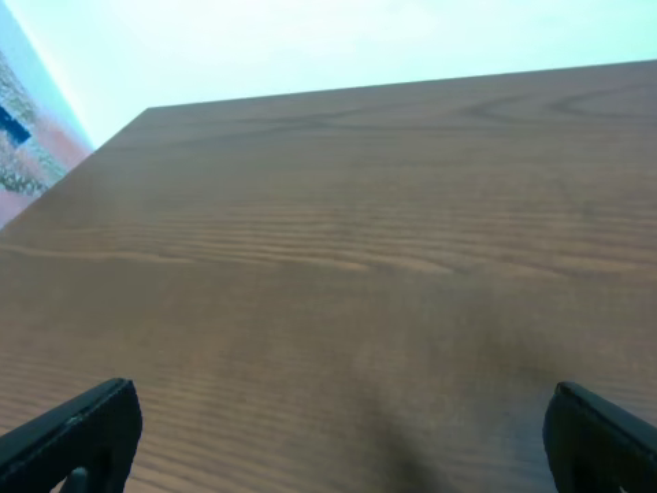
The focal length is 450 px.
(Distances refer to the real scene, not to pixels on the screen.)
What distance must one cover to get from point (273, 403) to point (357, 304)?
3.47 inches

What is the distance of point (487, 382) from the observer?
0.247m

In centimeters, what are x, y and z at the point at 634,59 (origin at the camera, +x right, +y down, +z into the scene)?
(36.6, -22.4, 52.0)

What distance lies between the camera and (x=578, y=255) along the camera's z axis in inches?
11.82

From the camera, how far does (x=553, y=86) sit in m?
0.488

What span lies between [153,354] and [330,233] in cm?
16.5

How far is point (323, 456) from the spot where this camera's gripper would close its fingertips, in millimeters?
161

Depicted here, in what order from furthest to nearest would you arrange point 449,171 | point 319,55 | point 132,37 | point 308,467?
point 132,37, point 319,55, point 449,171, point 308,467

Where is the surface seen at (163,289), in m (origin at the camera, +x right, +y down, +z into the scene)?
(-0.137, 0.036, 0.371)

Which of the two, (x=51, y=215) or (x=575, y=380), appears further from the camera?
(x=51, y=215)

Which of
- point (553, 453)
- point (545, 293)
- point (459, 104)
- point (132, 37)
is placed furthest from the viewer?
point (132, 37)

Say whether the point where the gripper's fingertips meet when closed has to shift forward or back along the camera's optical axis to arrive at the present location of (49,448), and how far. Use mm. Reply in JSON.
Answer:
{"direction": "back", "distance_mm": 25}

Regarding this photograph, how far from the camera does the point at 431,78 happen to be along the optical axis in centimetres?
60.1

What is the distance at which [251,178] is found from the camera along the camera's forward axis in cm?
48.0

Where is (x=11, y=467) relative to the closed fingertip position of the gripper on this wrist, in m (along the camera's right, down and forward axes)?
(-0.045, -0.003, -0.033)

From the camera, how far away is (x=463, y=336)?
0.273 m

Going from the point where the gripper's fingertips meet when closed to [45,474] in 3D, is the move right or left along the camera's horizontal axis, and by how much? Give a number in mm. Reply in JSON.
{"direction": "left", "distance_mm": 45}

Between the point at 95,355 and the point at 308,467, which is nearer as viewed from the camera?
the point at 308,467

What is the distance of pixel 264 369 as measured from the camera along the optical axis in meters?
0.288

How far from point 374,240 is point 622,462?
29.3 centimetres

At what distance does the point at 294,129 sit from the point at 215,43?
0.739 ft

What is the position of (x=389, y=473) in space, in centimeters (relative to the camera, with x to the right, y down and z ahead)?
(3.1, 11.4, 22.3)

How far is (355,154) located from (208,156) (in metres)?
0.190

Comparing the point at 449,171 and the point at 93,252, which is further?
the point at 93,252

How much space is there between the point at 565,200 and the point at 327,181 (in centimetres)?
21.3

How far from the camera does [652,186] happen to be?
1.100 feet

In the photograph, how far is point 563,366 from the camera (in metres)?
0.244
